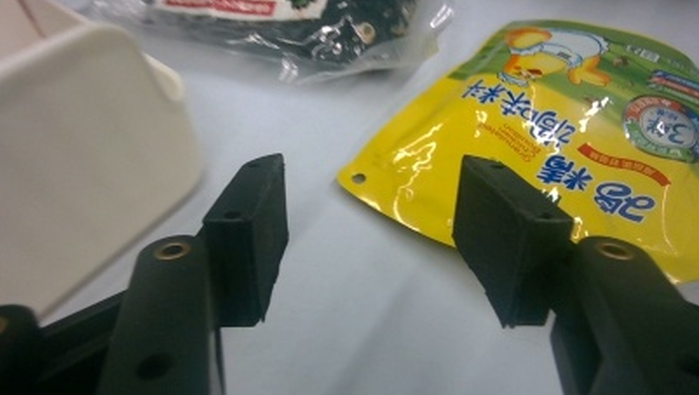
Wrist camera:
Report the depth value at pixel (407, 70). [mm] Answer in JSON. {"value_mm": 246}
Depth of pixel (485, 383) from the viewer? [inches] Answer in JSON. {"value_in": 5.3}
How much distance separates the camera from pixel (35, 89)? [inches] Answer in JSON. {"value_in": 4.0}
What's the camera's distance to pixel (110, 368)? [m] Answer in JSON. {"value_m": 0.050}
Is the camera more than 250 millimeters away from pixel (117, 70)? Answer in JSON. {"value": false}
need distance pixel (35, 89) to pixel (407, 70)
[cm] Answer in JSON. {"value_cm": 19.6}
